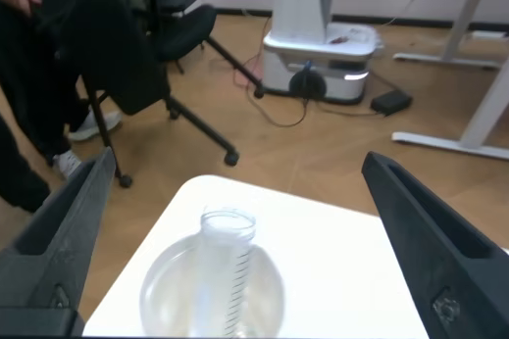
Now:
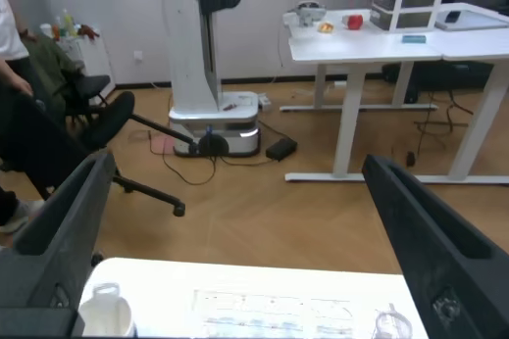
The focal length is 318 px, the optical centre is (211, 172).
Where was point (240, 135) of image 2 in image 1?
[345, 77]
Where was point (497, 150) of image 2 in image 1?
out of view
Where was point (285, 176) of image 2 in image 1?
[393, 135]
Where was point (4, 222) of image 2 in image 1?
[76, 129]
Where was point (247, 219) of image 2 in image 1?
[338, 176]
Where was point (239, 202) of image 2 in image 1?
[330, 154]
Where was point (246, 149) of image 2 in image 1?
[347, 95]
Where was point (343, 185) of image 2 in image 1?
[470, 159]
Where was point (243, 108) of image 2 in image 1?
[356, 43]
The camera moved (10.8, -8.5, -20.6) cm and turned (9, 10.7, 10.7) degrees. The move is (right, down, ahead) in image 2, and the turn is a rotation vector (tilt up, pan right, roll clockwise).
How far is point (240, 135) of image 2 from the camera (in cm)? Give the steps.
In image 1: (345, 77)
Lens distortion: small
With the camera's turn undone = (345, 77) rotated by (-9, -10.7, -10.7) degrees = (263, 117)
Shift in x = 263 − 240 = 23 px
Pixels from centre = 263 − 211 = 52 px
Depth = (focal length × move right − pixels from centre × move ahead) ÷ shift = (318 × 10.8 − 52 × (-20.6)) ÷ 23 = (3434.4 − (-1071.2)) ÷ 23 = 4505.6 ÷ 23 = 195.9 cm
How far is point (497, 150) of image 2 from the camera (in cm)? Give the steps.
In image 1: out of view, so can't triangulate
Depth by eye ≈ 189.5 cm
